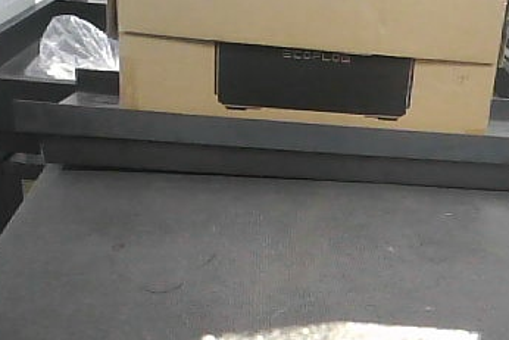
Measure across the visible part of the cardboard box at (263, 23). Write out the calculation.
True size ≈ 44.4 cm
Opposite edges: (118, 14), (502, 38)
Size in pixels = √((502 - 118)² + (38 - 14)²) = 385 px
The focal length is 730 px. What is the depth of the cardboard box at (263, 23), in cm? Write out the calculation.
Depth = focal length · true size / size in pixels = 730 · 44.4 / 385 = 84.2 cm
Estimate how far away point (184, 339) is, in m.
0.616
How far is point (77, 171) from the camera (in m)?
0.877
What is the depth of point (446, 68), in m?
0.881
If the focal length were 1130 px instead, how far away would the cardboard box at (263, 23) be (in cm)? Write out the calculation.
Depth = focal length · true size / size in pixels = 1130 · 44.4 / 385 = 130.3 cm
